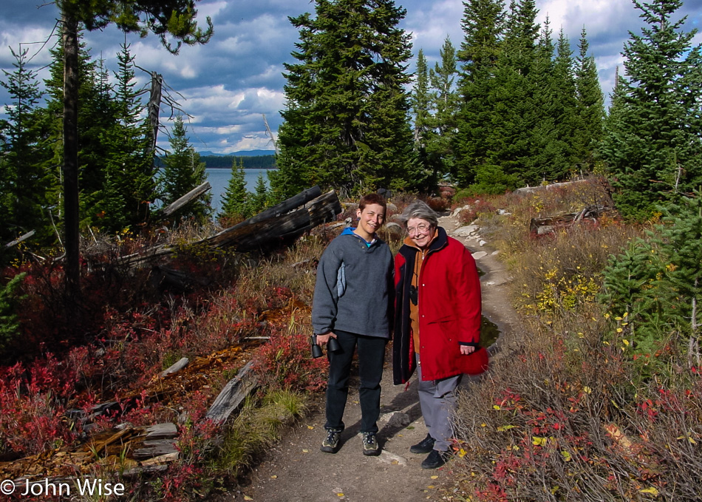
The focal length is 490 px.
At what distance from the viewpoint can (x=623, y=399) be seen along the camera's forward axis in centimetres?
301

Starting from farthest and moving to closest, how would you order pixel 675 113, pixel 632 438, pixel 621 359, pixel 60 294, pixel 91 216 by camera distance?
pixel 91 216, pixel 675 113, pixel 60 294, pixel 621 359, pixel 632 438

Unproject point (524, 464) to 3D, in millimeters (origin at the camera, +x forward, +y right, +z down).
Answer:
(2736, 964, 1188)

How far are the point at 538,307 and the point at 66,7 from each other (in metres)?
7.16

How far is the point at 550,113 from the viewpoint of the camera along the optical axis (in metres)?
27.2

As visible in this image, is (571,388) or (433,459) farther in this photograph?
(433,459)

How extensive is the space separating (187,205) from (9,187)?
9753 millimetres

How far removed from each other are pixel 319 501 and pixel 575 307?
13.2ft

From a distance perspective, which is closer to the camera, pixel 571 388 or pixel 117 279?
pixel 571 388

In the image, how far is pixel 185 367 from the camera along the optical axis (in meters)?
5.45

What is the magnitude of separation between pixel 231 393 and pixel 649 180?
8904 millimetres

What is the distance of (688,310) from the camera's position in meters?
3.65

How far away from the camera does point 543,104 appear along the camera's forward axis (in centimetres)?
2573

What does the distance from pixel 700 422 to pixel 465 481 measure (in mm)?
1424

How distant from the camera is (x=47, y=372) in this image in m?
4.60

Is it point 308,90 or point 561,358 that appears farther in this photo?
point 308,90

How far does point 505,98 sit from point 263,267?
788 inches

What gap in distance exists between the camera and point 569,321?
14.9ft

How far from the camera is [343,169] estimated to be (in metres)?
21.8

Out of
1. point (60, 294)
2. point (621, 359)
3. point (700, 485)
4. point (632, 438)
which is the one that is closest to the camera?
point (700, 485)

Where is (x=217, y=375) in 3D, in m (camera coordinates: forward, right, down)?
(5.09, -1.38, 1.29)

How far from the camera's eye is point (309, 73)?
72.3 feet

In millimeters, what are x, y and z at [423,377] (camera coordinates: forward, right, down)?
(3695, 547, 949)
